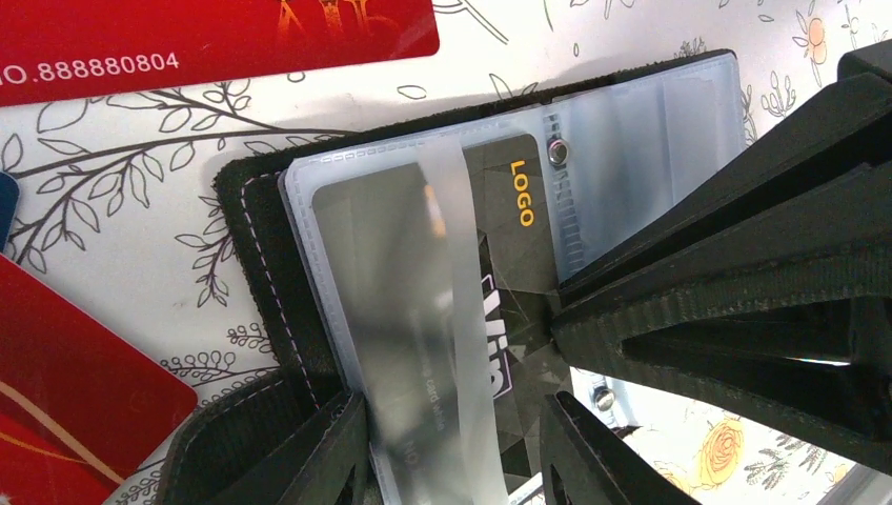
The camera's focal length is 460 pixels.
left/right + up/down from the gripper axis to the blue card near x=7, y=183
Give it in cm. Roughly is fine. Lining up the fingers on the blue card near x=7, y=183 means moving them 7cm left and 5cm up.
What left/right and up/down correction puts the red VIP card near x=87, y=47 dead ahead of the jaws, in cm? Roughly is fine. Relative to where the gripper currently aims, the red VIP card near x=87, y=47 lies 6cm left and 7cm up.
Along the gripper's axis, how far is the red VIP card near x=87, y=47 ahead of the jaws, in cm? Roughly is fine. Measured along the approach axis, the fingertips are short of the red VIP card near x=87, y=47 by 1cm.
